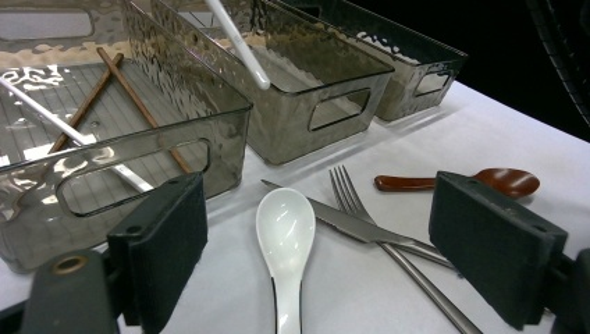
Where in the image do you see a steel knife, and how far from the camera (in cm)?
[348,227], 23.1 cm

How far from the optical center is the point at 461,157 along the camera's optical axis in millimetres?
353

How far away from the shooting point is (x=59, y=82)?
30.8 cm

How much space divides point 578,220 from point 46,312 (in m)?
0.42

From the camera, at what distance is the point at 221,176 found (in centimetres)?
22.7

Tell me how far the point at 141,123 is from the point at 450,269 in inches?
11.59

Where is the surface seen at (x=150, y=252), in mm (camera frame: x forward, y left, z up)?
(61, 29, -17)

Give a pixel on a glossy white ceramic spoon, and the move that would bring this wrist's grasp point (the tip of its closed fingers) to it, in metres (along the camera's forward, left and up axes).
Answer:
[284,231], offset (0.102, 0.017, -0.038)

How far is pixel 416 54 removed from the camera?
1.514ft

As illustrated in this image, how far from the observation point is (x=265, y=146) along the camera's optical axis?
0.27 m

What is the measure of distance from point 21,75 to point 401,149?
408 mm

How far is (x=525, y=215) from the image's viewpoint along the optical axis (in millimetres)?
71

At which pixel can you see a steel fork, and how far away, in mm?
(390,244), 230 mm

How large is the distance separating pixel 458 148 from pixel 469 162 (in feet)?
0.09

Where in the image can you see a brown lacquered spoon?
[489, 183]

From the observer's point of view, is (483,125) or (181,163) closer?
(181,163)

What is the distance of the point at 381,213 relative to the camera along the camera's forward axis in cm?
25.9

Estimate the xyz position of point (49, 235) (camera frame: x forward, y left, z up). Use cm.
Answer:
(16.0, 13.1, -3.7)

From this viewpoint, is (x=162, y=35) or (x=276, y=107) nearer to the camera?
(x=276, y=107)

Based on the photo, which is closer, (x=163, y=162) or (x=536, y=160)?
(x=163, y=162)

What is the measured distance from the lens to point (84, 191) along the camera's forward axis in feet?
0.70
